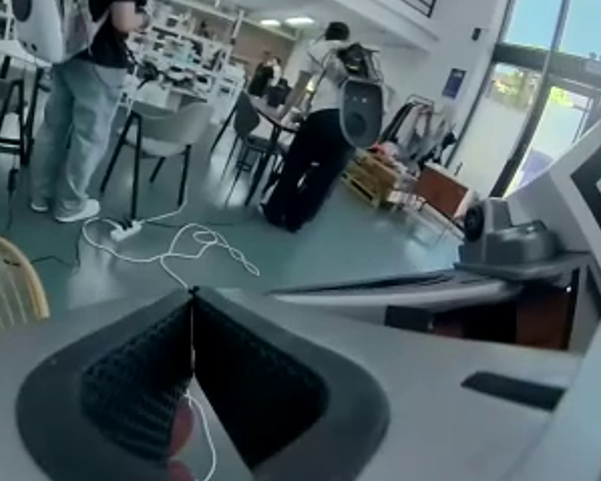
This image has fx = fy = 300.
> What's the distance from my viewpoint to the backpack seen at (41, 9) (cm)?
59.7
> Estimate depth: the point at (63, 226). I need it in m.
1.258
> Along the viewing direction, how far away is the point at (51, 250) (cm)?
112.1
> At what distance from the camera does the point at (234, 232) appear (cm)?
202.6
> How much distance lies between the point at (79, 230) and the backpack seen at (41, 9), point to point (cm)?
109.5
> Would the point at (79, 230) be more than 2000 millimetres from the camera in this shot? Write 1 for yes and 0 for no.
0
